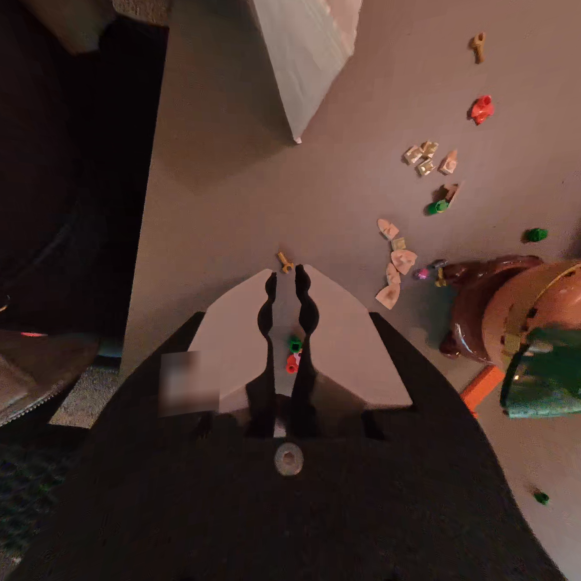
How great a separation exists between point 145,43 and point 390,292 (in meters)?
0.338

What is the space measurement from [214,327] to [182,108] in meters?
0.131

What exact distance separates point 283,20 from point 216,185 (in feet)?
0.278

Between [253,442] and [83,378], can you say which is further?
[83,378]

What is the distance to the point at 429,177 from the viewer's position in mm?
166

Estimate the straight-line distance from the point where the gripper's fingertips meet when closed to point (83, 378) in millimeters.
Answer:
1027

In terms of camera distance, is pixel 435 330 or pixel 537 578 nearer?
pixel 537 578

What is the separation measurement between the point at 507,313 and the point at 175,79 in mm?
225

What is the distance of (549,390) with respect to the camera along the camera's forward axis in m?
0.080

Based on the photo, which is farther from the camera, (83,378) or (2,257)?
(83,378)

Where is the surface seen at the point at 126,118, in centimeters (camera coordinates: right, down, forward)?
(-16.1, -16.9, 23.9)

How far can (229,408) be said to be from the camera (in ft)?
0.212

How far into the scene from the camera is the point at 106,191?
0.781ft

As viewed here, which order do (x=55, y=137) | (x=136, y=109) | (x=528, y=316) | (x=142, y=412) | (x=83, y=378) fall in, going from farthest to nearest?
(x=83, y=378), (x=136, y=109), (x=55, y=137), (x=528, y=316), (x=142, y=412)

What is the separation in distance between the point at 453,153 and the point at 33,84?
30.7 cm

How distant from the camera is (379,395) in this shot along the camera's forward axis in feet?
0.215

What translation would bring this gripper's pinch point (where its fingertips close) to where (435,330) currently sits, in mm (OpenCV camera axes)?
(116, 42, 49)

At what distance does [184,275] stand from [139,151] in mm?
180

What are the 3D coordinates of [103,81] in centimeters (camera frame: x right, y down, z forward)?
(-17.6, -19.7, 23.0)

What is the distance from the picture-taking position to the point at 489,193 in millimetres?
174

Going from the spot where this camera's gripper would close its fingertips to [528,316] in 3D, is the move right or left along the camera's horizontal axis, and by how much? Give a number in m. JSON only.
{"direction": "right", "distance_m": 0.123}

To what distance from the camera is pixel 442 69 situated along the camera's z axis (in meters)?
0.153

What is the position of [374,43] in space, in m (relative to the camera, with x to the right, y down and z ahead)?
(0.050, -0.146, 0.145)

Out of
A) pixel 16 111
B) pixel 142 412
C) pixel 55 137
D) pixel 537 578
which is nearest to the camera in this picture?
pixel 537 578

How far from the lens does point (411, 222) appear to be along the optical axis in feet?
0.561

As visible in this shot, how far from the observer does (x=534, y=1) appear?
0.498 feet

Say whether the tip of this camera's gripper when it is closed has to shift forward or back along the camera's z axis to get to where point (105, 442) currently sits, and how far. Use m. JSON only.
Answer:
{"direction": "back", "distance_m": 0.088}
